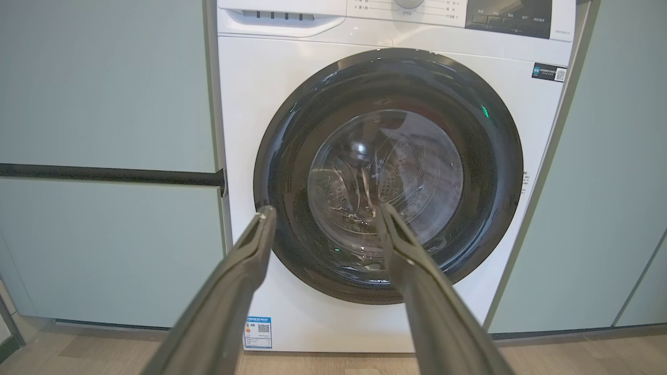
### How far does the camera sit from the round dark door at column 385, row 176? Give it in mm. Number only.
503

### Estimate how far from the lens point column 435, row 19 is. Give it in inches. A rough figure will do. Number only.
16

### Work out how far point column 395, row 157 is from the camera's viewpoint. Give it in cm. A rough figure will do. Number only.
49

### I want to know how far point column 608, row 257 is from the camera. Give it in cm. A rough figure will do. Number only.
60

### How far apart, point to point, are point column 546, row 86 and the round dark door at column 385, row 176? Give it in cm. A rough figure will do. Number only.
32

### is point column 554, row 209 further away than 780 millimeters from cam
No

